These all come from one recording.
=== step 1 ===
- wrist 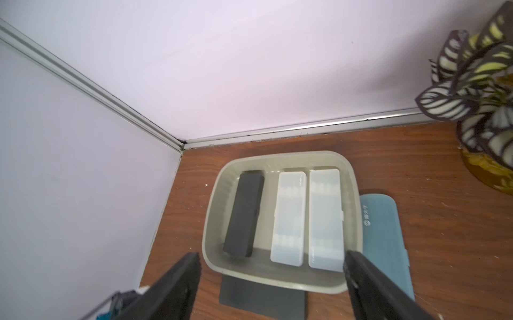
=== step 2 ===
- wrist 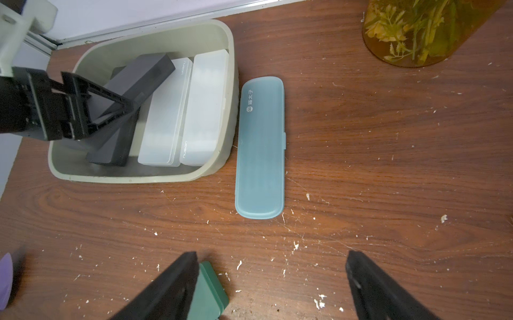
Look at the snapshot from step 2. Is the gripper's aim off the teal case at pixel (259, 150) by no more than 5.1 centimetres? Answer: Yes.
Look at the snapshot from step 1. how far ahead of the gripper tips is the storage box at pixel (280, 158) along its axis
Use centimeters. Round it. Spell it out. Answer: Thirty-four centimetres.
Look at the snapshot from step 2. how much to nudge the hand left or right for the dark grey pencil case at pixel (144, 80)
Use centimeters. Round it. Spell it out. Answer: Twenty-two centimetres to the left.
